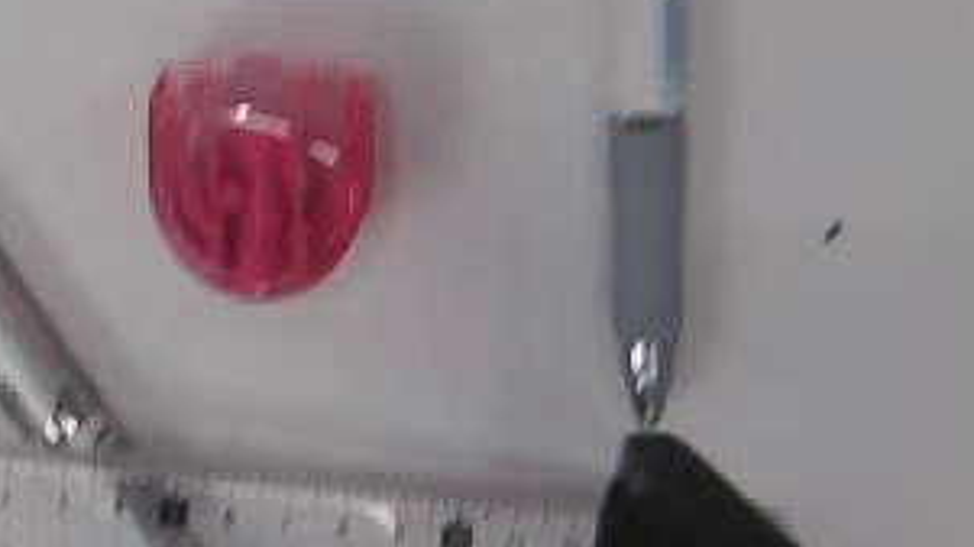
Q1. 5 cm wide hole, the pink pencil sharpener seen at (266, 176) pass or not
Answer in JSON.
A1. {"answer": true}

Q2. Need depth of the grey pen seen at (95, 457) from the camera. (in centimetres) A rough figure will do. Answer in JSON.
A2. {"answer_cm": 28}

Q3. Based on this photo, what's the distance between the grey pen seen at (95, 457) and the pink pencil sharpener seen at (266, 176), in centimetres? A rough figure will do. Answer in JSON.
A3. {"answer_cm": 6}

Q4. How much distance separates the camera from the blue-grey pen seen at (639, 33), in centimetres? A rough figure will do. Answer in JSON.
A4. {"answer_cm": 25}

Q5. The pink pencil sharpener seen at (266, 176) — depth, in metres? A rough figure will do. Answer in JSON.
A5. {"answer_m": 0.26}

